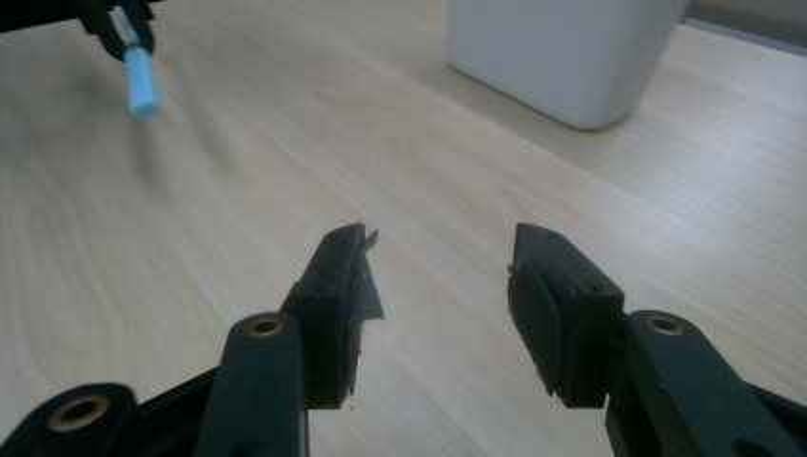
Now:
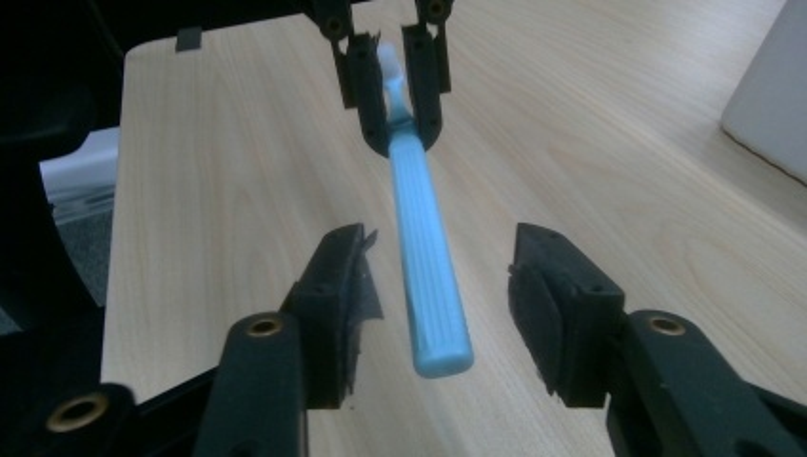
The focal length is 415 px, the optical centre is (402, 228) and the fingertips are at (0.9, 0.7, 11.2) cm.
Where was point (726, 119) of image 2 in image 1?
[449, 55]
